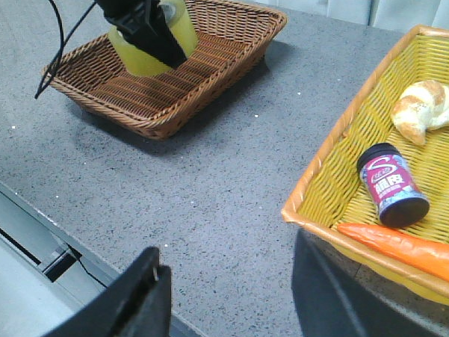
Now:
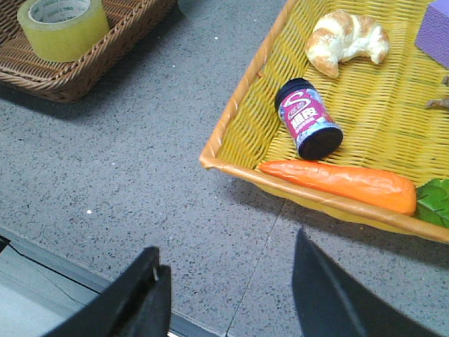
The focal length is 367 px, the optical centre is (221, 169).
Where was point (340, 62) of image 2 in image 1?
[427, 130]
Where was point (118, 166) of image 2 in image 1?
[196, 205]
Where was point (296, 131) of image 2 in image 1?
[380, 196]
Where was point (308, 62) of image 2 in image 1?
[392, 126]
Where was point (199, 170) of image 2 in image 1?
[272, 220]
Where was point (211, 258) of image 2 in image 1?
[280, 314]
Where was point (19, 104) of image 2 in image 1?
[115, 136]
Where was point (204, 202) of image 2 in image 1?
[276, 254]
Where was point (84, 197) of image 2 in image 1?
[163, 231]
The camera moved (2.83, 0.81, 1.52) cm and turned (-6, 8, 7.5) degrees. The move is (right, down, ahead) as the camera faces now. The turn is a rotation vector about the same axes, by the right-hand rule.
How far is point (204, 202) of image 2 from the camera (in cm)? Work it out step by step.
In image 1: (276, 254)
Lens distortion: small
Without the rotation = (276, 254) rotated by (6, -8, -7.5) degrees = (232, 209)
Disparity in x = 232 - 204 = 28 px
Pixels from centre = 232 - 221 = 11 px
Depth = (focal length × move right - pixels from centre × move ahead) / disparity = (367 × 2.83 - 11 × 1.52) / 28 = (1038.61 - 16.72) / 28 = 1021.89 / 28 = 36.5 cm
